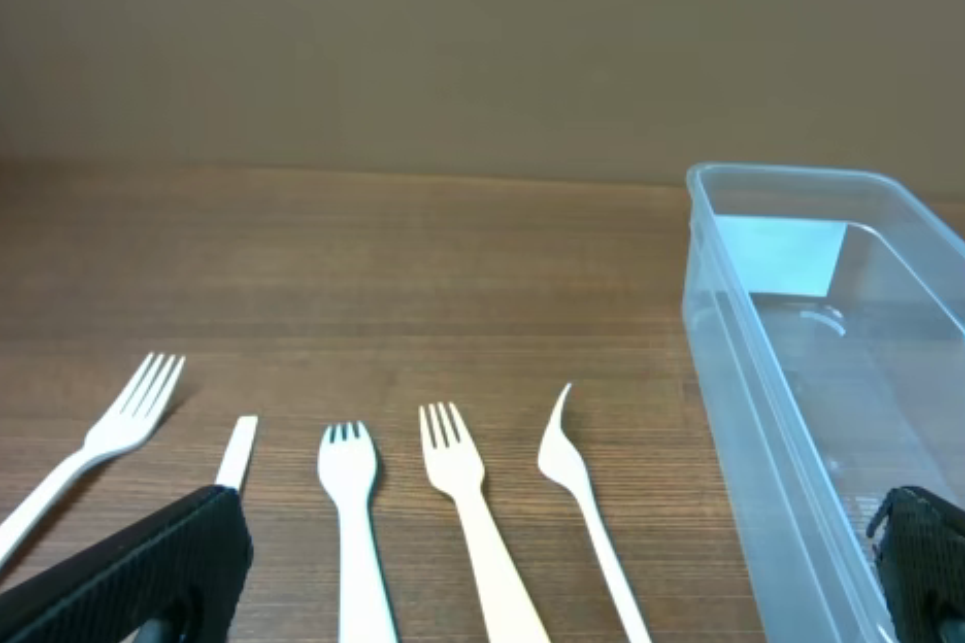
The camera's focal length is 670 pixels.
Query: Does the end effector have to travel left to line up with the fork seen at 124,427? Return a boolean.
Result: true
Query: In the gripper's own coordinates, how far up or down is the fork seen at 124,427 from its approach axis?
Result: 13.9 cm down
